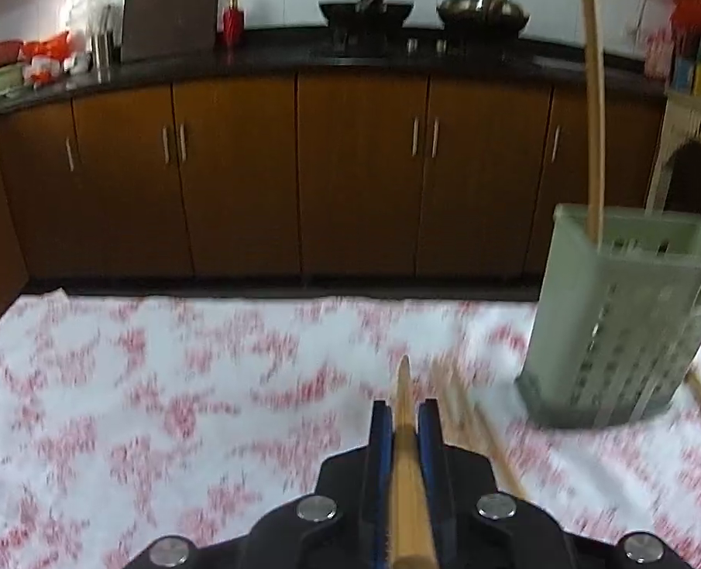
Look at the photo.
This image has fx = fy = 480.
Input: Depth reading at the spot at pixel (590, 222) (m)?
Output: 0.23m
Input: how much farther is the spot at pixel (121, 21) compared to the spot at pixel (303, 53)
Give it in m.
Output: 0.22m
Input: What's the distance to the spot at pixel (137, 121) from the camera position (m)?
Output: 1.32m
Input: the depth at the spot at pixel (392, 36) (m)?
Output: 1.43m
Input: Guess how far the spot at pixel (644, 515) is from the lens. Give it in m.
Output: 0.23m
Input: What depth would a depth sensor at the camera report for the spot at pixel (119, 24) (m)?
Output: 1.64m
